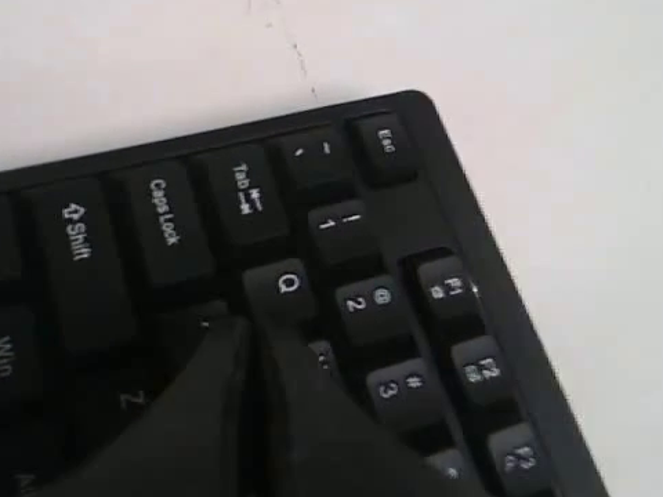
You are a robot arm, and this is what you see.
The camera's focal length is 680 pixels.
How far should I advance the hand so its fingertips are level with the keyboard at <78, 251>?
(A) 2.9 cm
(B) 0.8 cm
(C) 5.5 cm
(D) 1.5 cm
A

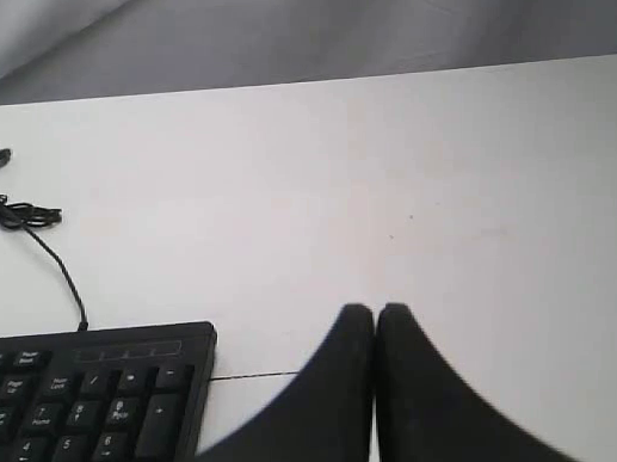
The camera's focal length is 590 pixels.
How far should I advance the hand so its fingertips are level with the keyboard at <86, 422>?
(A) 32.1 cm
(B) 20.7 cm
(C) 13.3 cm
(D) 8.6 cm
C

